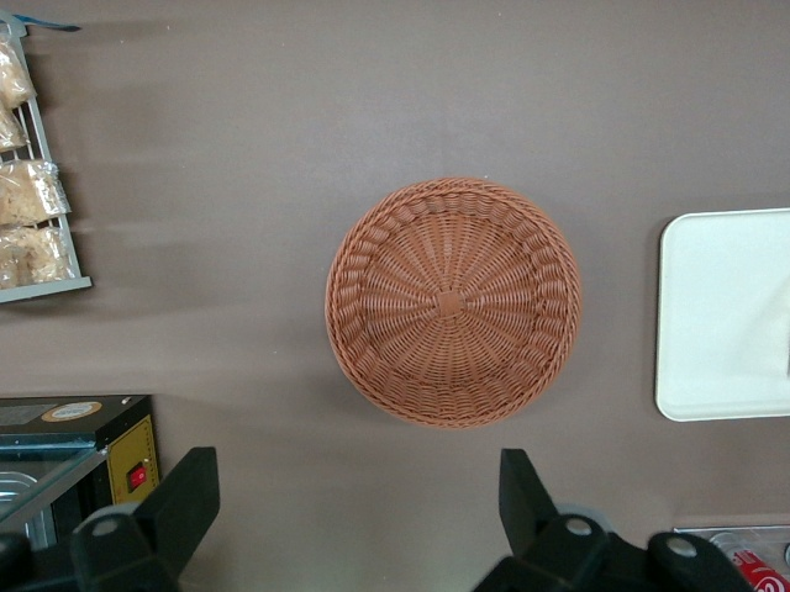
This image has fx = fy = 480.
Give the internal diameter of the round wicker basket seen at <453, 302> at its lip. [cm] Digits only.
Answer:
27.6
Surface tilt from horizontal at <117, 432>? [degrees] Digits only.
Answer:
89
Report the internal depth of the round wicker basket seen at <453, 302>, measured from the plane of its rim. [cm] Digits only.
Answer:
4.7
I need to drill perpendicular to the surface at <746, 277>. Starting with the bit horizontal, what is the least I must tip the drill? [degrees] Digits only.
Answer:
90
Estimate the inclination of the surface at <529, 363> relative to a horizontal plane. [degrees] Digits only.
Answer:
46
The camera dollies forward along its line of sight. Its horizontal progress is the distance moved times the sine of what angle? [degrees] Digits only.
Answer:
9
